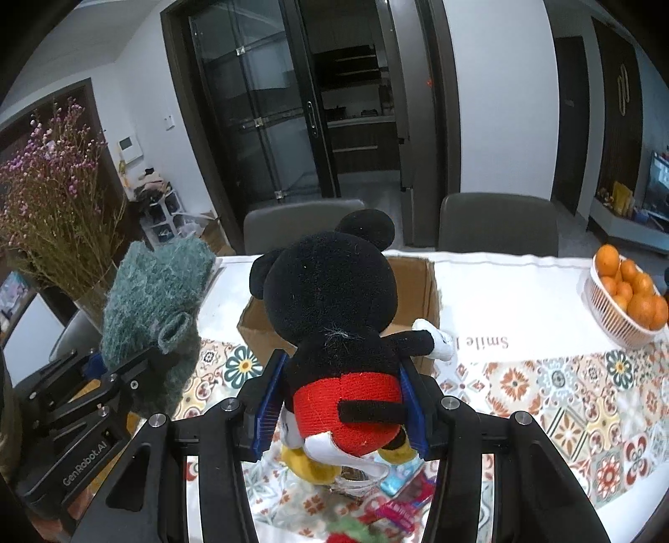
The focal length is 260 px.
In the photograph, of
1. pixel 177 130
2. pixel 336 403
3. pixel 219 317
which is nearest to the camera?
pixel 336 403

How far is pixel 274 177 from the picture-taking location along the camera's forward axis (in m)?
1.495

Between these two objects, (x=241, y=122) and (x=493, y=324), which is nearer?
(x=493, y=324)

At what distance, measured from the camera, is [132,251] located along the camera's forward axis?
0.412 ft

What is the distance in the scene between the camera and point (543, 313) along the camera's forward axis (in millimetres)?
385

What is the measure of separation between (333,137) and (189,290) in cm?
329.9

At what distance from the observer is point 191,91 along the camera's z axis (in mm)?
1056

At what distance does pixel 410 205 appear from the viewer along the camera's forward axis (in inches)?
62.23

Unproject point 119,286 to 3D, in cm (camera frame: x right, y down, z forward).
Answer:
(-13.5, -0.1, 11.7)

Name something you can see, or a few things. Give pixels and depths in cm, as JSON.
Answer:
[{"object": "table", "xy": [523, 293], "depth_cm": 43.4}]

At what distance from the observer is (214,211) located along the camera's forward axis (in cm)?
161.3

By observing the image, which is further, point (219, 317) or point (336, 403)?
point (219, 317)

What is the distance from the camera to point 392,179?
9.433 ft

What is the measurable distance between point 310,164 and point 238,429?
5.088 ft

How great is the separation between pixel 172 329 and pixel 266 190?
164.1 cm

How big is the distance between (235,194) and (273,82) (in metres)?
0.828

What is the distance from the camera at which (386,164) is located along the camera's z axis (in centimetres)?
292.9

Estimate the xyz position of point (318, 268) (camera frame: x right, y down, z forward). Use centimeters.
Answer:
(-0.8, -0.8, 10.7)
